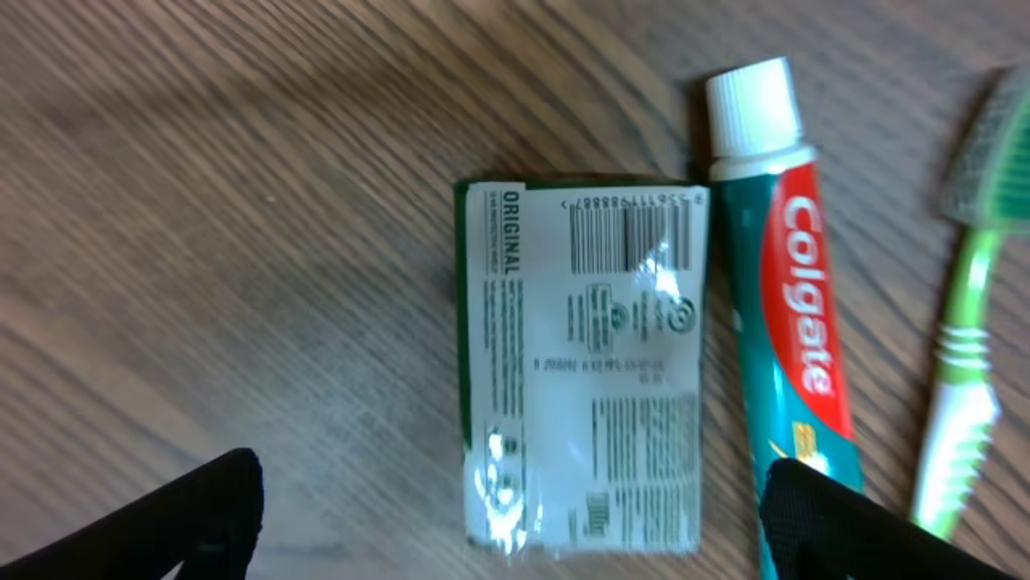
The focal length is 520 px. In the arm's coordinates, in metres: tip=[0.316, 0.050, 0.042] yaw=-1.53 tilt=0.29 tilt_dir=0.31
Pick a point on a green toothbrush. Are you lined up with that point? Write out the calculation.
Green toothbrush: at (988, 184)
Where the gripper would land: (519, 422)
Offset right in the picture ≈ 0.104 m
Offset up in the picture ≈ 0.055 m
Picture right, in the arm's axes = (cos(yaw), sin(yaw)) = (cos(-1.53), sin(-1.53)) = (0.041, -0.999)
Picture up, in the arm's axes = (-sin(yaw), cos(yaw)) = (0.999, 0.041)
Move = offset right · picture right + offset up · picture up = 0.104 · (0.041, -0.999) + 0.055 · (0.999, 0.041) = (0.059, -0.102) m
Target = tip + move = (0.316, 0.050) + (0.059, -0.102) = (0.375, -0.052) m
Distance to move = √(0.059² + (-0.102)²) = 0.118 m
Lined up (within 0.02 m)? 0.118 ≥ 0.02, so no
